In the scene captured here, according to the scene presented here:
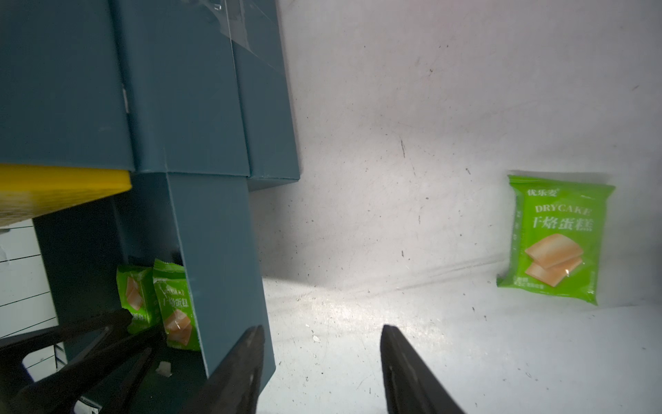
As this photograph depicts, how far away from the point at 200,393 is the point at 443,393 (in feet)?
0.21

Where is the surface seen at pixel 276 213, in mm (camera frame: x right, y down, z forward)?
(-53, 6, 257)

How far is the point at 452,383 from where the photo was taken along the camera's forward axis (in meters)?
0.20

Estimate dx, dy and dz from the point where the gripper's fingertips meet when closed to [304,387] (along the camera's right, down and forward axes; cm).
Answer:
(-2.3, 13.7, 16.3)

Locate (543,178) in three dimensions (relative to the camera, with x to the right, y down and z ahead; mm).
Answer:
(155, -19, 164)

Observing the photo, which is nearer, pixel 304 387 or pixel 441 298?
pixel 441 298

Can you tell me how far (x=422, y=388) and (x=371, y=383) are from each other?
0.20 metres

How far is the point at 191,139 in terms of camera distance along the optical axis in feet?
0.42

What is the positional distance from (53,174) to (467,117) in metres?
0.24

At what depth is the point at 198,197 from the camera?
0.13 metres

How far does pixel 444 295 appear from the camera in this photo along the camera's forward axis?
194 mm

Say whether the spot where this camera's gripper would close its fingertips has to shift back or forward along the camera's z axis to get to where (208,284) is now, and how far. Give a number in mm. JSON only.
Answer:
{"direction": "forward", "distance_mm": 33}

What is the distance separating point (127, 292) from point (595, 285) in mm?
362

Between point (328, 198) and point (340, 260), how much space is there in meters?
0.06

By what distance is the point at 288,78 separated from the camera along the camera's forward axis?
0.24m

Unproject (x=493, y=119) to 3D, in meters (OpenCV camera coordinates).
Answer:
(0.126, -0.061, 0.173)

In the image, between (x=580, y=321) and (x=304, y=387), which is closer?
(x=580, y=321)

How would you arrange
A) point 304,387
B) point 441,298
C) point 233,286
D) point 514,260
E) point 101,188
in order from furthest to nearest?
point 304,387
point 441,298
point 514,260
point 233,286
point 101,188

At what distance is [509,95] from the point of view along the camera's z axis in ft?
0.55

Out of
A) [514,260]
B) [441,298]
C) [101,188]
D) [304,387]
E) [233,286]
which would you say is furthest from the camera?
[304,387]

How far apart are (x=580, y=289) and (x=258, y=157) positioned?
23.4cm

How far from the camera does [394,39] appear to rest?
0.20 metres

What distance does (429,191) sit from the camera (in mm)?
193

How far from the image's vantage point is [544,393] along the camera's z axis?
0.561ft

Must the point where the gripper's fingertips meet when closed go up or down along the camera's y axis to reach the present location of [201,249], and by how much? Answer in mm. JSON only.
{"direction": "up", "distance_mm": 29}

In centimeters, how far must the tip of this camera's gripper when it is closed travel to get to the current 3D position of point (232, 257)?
8.2
